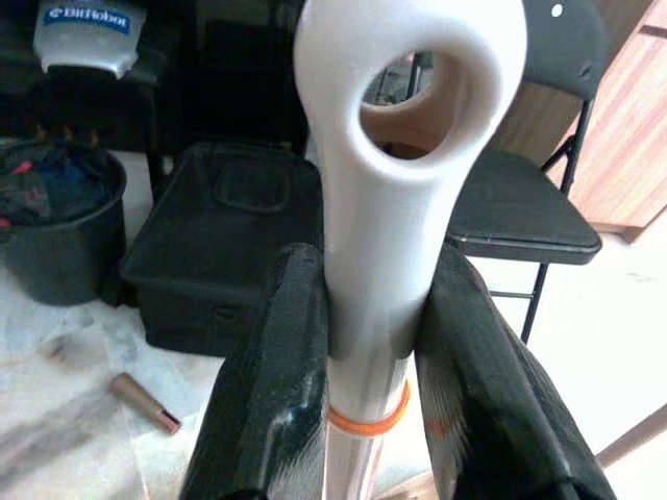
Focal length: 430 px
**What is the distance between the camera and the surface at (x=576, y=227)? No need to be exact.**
85 centimetres

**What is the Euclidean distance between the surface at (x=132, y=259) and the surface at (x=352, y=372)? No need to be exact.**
77 centimetres

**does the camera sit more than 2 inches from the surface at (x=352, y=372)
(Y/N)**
Y

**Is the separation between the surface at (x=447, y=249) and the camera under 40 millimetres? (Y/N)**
N

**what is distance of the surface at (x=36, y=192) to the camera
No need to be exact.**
79 centimetres

